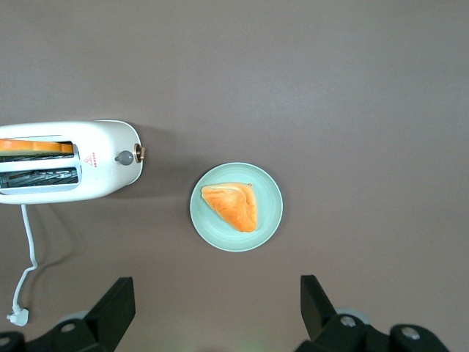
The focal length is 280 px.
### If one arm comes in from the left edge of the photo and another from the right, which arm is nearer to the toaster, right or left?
left

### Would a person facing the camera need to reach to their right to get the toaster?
yes

